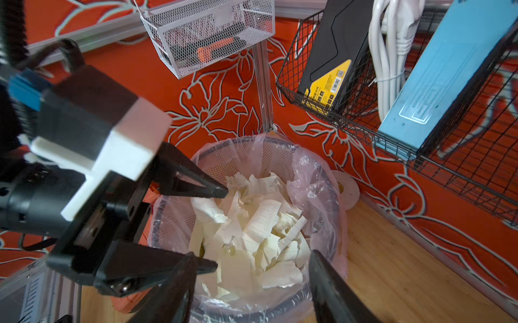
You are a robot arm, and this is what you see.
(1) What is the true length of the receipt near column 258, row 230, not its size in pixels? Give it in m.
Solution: close to 0.079 m
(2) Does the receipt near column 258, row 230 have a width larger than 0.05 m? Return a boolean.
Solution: False
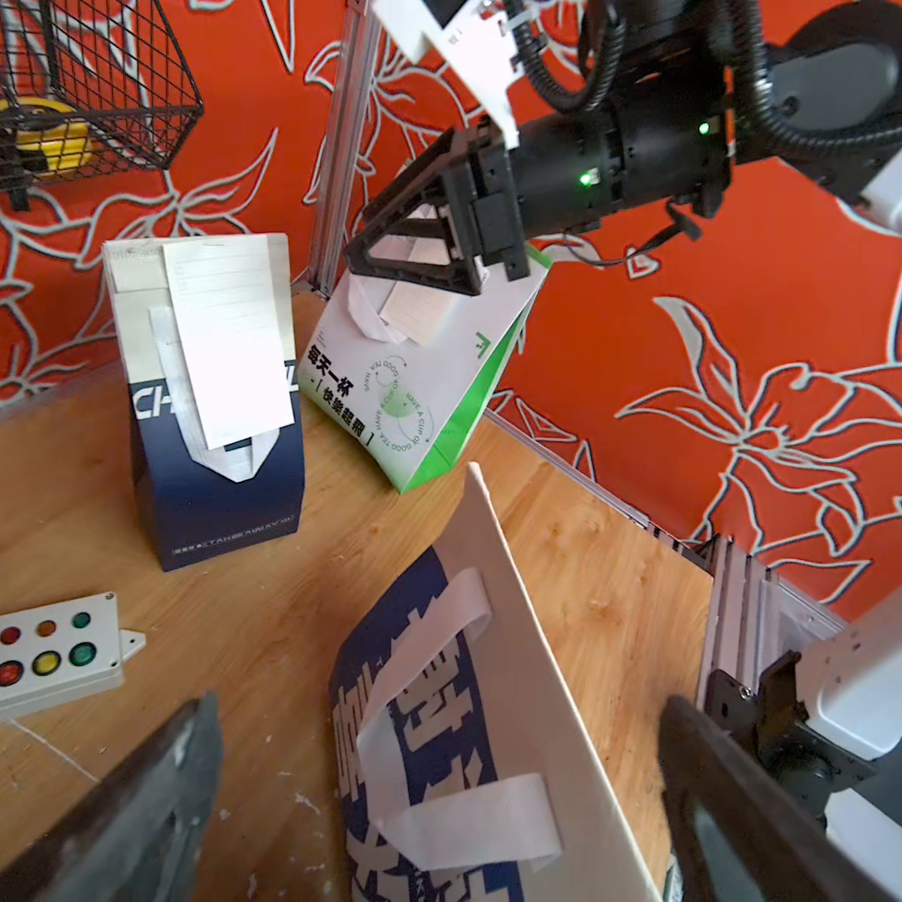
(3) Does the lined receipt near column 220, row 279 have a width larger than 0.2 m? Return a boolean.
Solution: False
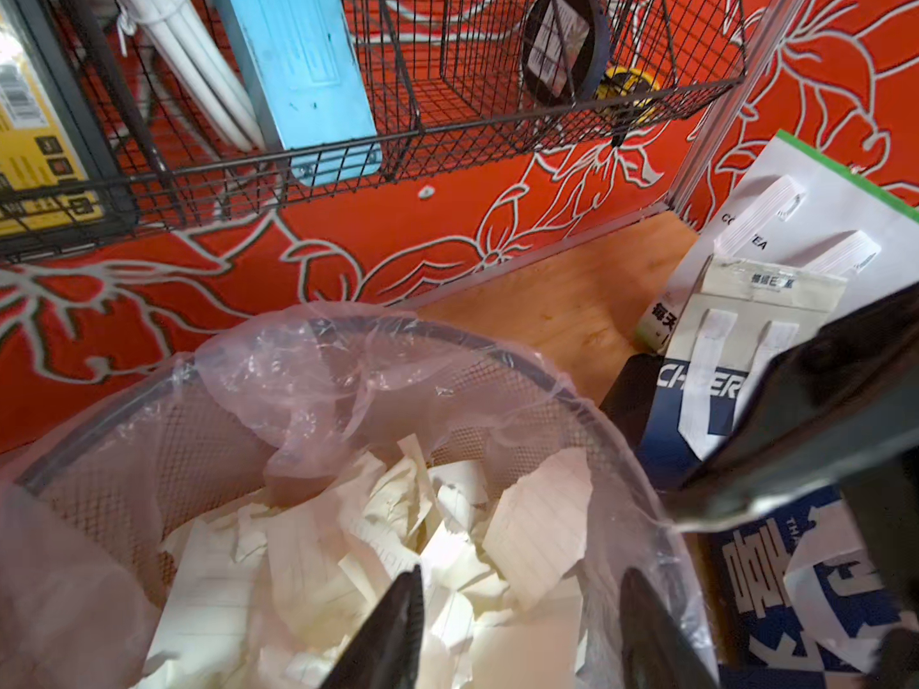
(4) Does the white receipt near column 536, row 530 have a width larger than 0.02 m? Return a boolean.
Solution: True
